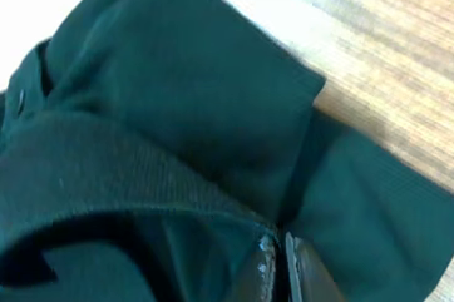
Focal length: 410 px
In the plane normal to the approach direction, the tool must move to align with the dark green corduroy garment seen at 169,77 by 4.8 centimeters left and 1.4 centimeters up.
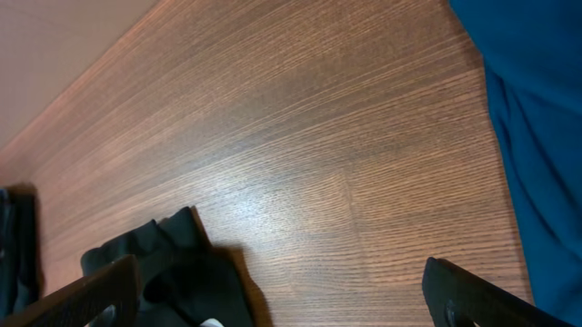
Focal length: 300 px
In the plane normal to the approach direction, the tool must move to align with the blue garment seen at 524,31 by 14.4 centimeters right and 7.0 centimeters up.
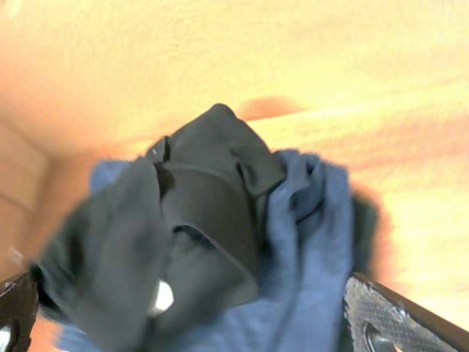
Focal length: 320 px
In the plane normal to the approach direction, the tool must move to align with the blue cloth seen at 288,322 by 7.2 centimeters right and 13.0 centimeters down.
